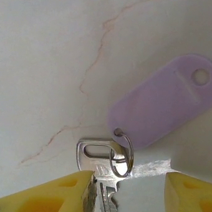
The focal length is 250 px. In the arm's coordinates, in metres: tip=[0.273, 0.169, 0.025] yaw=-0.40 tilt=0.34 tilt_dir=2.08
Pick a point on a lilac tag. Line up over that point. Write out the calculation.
Lilac tag: at (169, 99)
Where the gripper would land: (138, 166)
Error right in the picture ≈ 0.012 m
Error up in the picture ≈ 0.031 m
Picture right, in the arm's axes = (cos(yaw), sin(yaw)) = (cos(-0.40), sin(-0.40)) = (0.921, -0.389)
Picture up, in the arm's axes = (-sin(yaw), cos(yaw)) = (0.389, 0.921)
Move = error right × picture right + error up × picture up = 0.012 × (0.921, -0.389) + 0.031 × (0.389, 0.921) = (0.023, 0.024) m
Target = tip + move = (0.273, 0.169) + (0.023, 0.024) = (0.296, 0.193) m
Distance to move = √(0.023² + 0.024²) = 0.033 m
Lined up before moving (within 0.02 m)? 0.033 ≥ 0.02, so no
